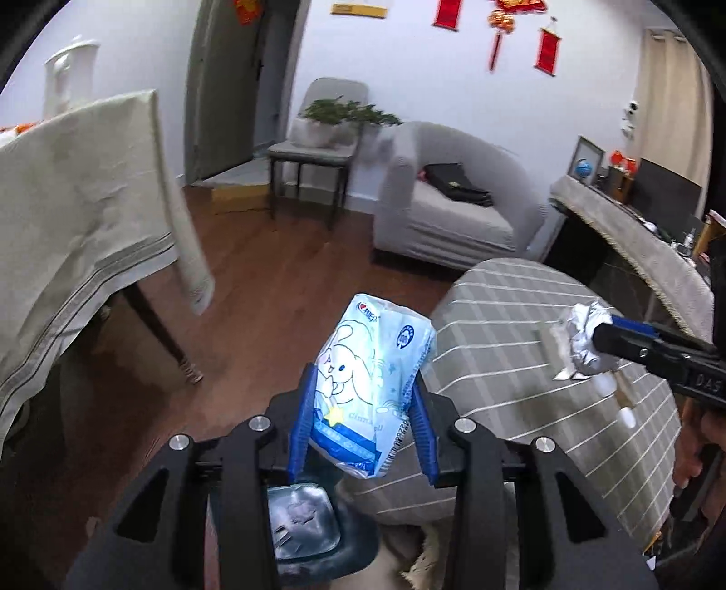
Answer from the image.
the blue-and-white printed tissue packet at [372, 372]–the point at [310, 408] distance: 1.1 inches
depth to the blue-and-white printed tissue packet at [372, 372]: 4.3 inches
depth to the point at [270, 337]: 34.2 inches
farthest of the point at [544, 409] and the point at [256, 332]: the point at [256, 332]
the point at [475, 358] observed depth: 9.4 inches
